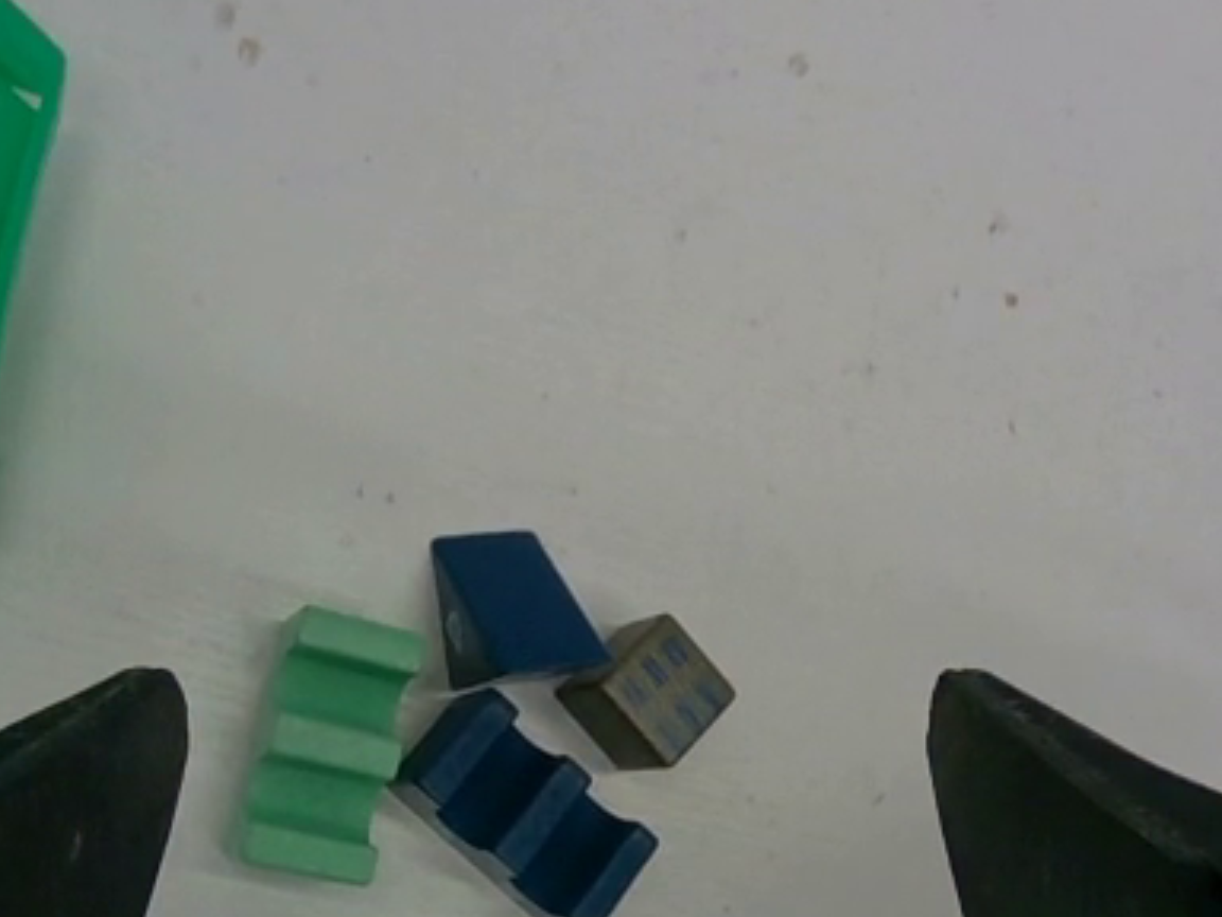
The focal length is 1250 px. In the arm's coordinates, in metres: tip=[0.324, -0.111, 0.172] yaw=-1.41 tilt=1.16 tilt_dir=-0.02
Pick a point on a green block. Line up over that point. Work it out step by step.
Green block: pixel (348, 670)
Spot straight below the gripper: (314, 832)
Offset right in the image ~ 0.006 m
Offset up in the image ~ 0.038 m
Image right, in the arm's axes = (cos(yaw), sin(yaw)) = (cos(-1.41), sin(-1.41)) = (0.160, -0.987)
Image up, in the arm's axes = (-sin(yaw), cos(yaw)) = (0.987, 0.160)
Move = offset right * image right + offset up * image up = 0.006 * (0.160, -0.987) + 0.038 * (0.987, 0.160) = (0.038, 0.000) m
New position = tip + move = (0.324, -0.111) + (0.038, 0.000) = (0.362, -0.111) m
Distance to move = sqrt(0.038**2 + 0.000**2) = 0.038 m
Lined up to begin with (within 0.02 m)? 0.038 >= 0.02, so no
